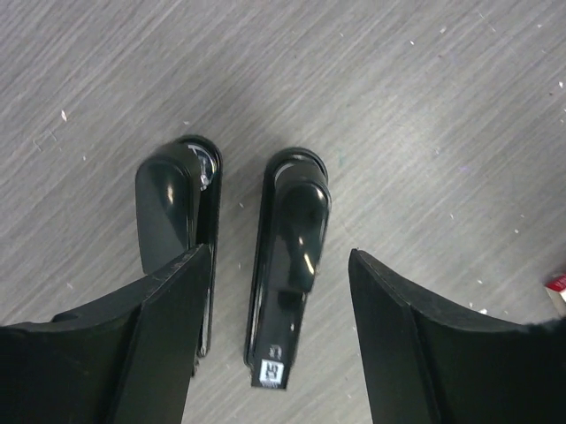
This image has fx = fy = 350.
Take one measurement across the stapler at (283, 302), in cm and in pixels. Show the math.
Real size ~ 15.4 cm
Edge pixels: (274, 388), (302, 148)
Size in pixels = sqrt((302 - 274)**2 + (388 - 148)**2) = 242 px
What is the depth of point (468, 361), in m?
0.055
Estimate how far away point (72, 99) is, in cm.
21.3
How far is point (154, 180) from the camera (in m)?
0.159
